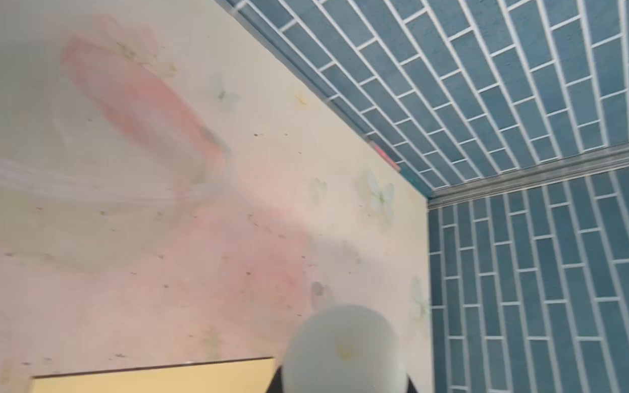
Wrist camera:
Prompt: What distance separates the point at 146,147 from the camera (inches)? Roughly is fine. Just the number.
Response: 14

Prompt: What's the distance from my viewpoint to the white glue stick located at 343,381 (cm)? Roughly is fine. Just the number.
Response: 6

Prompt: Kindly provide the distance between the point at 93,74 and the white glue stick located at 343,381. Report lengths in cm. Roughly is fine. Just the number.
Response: 37

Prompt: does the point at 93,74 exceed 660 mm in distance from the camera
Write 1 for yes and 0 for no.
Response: 0

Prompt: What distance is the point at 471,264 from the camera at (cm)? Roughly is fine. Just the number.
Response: 78

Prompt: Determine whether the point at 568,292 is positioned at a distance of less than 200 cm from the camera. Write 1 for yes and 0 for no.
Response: 1

